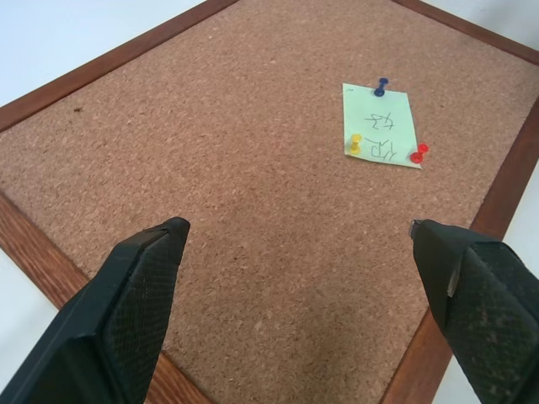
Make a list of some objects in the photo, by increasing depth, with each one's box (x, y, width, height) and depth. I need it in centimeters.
- cork board: [0, 0, 539, 404]; 16.9 cm
- red push pin: [410, 143, 20, 21]; 21.5 cm
- yellow push pin: [350, 134, 12, 21]; 21.5 cm
- green sticky note: [343, 83, 78, 85]; 22.9 cm
- blue push pin: [374, 77, 15, 20]; 24.6 cm

